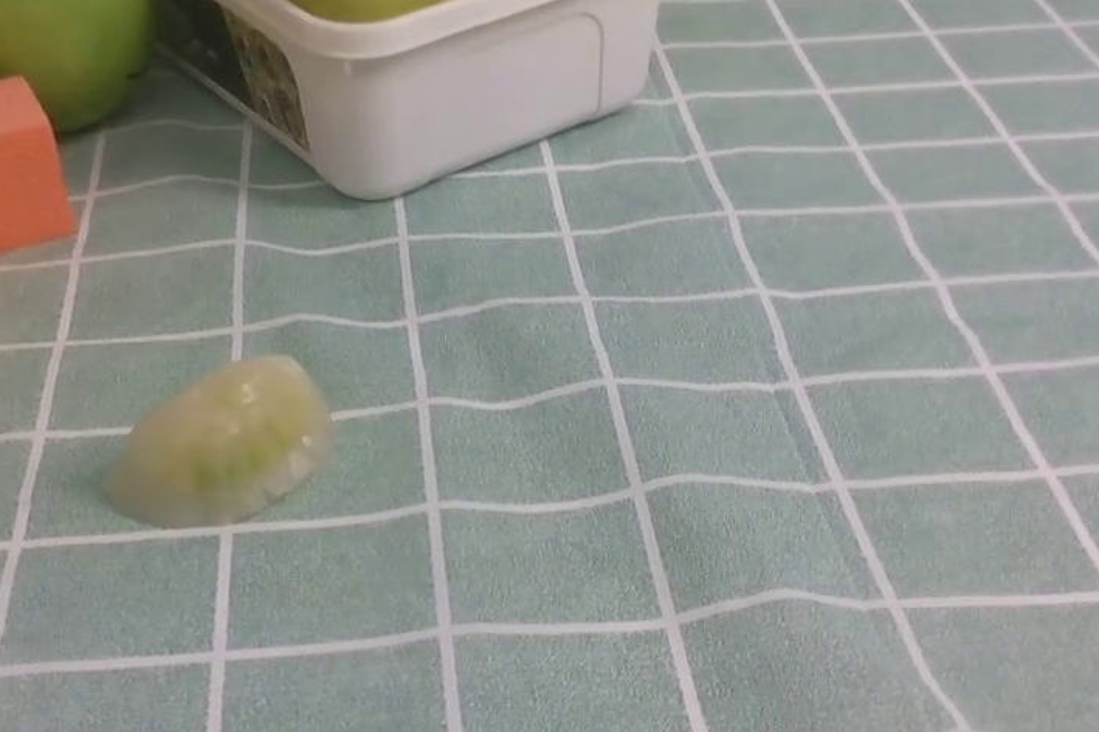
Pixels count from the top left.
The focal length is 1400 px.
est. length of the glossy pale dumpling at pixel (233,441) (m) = 0.054
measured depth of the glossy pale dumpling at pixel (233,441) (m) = 0.318
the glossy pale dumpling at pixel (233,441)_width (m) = 0.032
